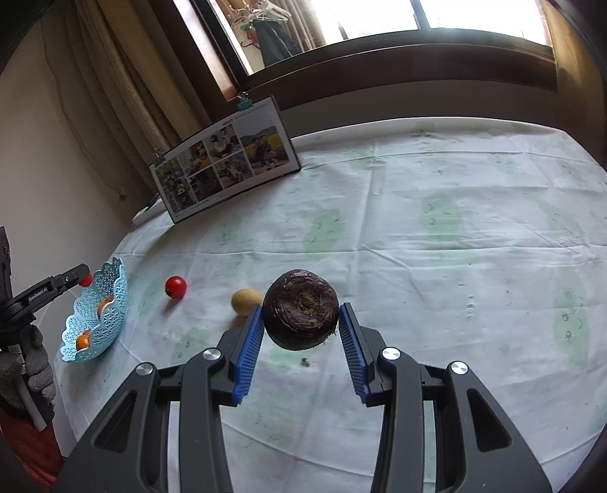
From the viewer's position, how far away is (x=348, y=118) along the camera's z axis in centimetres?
62.0

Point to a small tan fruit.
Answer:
(245,302)

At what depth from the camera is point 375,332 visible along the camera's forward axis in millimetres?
93

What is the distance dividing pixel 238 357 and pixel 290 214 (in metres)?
0.230

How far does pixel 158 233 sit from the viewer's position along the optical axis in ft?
1.484

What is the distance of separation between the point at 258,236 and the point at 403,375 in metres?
0.244

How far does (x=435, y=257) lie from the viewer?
170 millimetres

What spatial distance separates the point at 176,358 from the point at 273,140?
1.145 feet

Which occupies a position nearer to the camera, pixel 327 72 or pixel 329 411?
pixel 329 411

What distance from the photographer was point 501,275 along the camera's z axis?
0.130 metres

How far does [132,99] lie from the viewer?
54.7cm

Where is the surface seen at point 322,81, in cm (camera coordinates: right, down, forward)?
(6.3, -50.7, 56.7)

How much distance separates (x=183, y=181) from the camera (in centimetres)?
40.3

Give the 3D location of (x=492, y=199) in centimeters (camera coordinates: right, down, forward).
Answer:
(20.1, -5.3, 18.1)

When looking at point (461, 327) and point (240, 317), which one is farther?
point (240, 317)

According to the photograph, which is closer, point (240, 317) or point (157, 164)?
point (240, 317)

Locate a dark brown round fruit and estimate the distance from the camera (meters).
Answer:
(300, 308), 0.111 meters

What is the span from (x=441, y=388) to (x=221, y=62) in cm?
101.7

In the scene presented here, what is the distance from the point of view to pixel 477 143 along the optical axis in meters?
0.255
